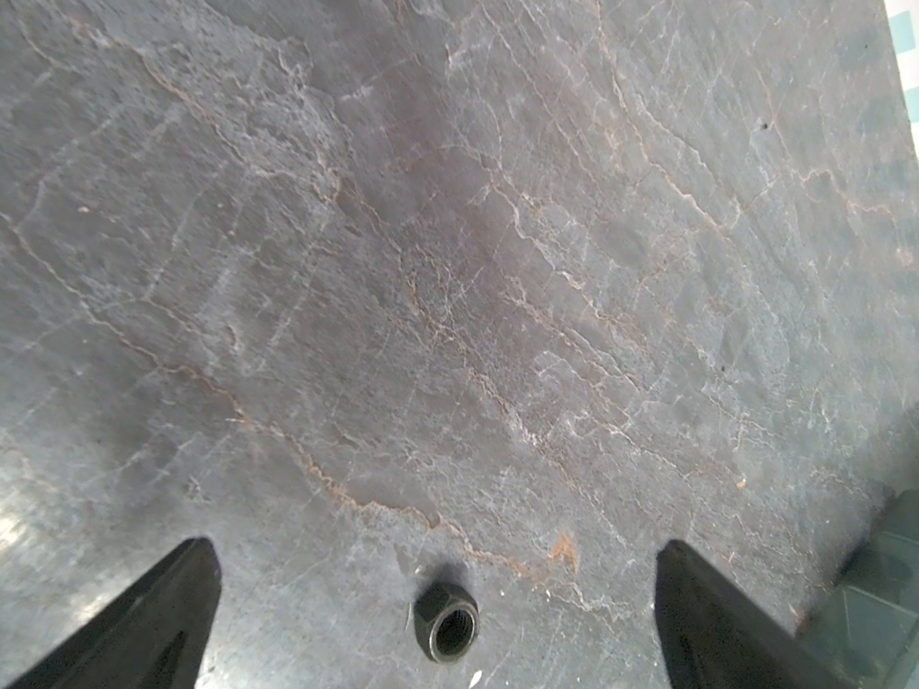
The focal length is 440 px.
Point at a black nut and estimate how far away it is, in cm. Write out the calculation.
Pixel: (446, 615)
Endpoints: (414, 622), (478, 622)
Apparent span = 478 - 414 = 64 px
Physical span ≈ 2.4 cm
Depth = focal length * physical span / apparent span = 440 * 2.4 / 64 = 16.5 cm
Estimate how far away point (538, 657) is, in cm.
18.9
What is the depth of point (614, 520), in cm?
20.9
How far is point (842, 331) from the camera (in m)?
0.32
